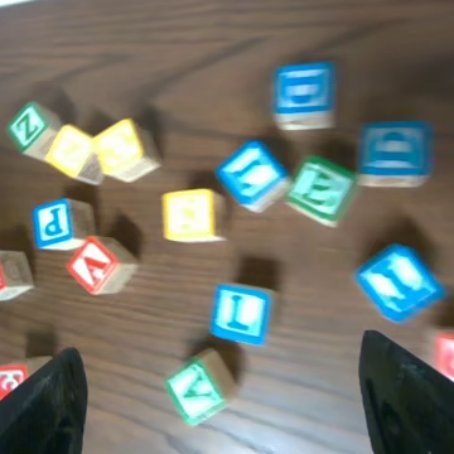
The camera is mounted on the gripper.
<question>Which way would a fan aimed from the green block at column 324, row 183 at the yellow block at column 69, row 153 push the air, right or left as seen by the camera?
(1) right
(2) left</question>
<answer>2</answer>
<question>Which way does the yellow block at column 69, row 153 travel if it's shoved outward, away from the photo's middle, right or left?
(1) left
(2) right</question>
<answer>1</answer>
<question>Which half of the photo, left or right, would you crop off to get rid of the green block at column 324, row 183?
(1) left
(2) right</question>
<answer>2</answer>
